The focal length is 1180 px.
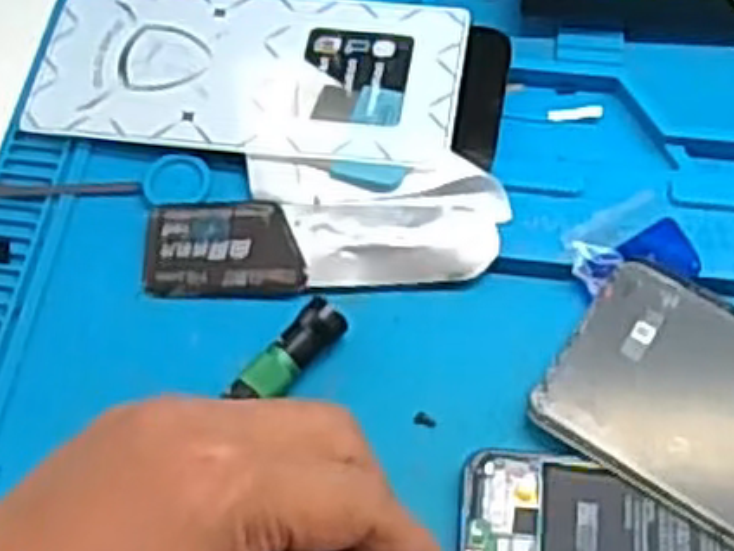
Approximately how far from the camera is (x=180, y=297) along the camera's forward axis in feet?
1.344

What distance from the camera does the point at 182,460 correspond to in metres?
0.289

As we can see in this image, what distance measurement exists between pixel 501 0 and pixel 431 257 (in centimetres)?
12.2

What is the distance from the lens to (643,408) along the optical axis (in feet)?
1.237

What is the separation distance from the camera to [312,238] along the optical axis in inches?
16.20

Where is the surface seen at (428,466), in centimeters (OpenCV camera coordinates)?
(1.9, 5.9, 37.7)

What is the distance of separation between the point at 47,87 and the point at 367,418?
178mm

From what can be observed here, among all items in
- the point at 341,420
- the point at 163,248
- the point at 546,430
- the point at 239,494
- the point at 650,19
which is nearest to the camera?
the point at 239,494

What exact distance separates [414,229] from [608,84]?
101 millimetres

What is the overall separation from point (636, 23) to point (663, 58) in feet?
0.060

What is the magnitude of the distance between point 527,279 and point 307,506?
5.37 inches

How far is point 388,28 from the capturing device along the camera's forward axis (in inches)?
17.63

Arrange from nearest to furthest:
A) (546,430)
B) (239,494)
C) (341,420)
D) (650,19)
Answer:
(239,494)
(341,420)
(546,430)
(650,19)

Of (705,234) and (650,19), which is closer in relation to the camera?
(705,234)

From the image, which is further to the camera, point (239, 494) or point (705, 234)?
point (705, 234)

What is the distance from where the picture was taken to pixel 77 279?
41.5cm

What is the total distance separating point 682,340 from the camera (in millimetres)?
387

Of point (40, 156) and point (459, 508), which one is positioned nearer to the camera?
point (459, 508)

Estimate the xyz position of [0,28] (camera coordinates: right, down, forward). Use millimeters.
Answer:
(-149, -101, 476)

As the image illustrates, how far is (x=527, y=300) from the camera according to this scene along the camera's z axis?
401 mm

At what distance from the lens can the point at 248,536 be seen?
292 millimetres

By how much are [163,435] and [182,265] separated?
121 millimetres

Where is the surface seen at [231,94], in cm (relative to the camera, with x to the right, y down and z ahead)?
(-5.1, -6.8, 43.8)
